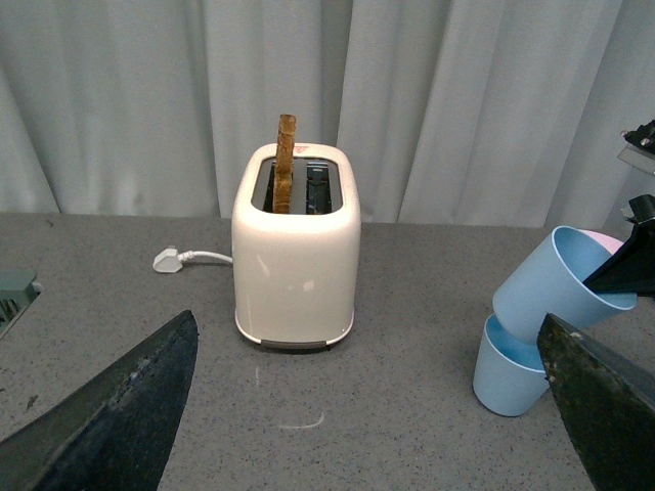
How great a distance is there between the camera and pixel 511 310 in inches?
13.70

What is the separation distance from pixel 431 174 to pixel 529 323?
367 millimetres

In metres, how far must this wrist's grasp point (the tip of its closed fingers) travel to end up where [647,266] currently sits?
0.299

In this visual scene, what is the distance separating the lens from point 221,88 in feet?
1.911

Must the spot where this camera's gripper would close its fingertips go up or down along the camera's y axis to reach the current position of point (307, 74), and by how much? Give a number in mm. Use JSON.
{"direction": "up", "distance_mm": 267}

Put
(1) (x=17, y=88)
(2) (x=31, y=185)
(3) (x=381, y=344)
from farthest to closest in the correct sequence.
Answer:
(2) (x=31, y=185) → (1) (x=17, y=88) → (3) (x=381, y=344)

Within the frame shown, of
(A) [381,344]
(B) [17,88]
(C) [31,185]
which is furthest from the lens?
(C) [31,185]

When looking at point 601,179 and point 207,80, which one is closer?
point 207,80

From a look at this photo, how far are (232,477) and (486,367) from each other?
0.816 feet

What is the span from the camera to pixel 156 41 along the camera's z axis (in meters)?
0.544

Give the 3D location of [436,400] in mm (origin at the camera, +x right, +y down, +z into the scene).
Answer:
(111, 151, 413)

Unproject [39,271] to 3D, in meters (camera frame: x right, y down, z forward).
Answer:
(-0.393, 0.028, 0.553)

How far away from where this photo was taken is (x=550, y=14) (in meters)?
0.533

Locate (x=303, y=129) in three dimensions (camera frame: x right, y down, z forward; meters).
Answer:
(-0.035, -0.184, 0.615)

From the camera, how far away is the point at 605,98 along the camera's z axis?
0.618m

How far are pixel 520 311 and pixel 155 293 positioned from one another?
427 millimetres

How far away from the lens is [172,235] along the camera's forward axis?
642 mm

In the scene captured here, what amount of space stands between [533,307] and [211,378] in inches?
12.29

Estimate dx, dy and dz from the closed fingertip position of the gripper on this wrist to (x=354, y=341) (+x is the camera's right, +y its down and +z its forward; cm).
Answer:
(2.2, 8.6, 37.4)

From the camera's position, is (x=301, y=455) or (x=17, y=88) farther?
(x=17, y=88)

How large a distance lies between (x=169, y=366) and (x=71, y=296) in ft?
1.716

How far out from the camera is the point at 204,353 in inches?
17.62

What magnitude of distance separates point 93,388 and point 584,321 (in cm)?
33.8

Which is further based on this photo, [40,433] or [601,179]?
[601,179]

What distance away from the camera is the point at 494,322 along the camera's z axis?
400 millimetres

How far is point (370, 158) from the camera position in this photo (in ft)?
2.119

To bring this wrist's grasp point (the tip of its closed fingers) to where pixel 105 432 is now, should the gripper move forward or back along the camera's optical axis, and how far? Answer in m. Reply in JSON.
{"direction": "back", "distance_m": 0.037}
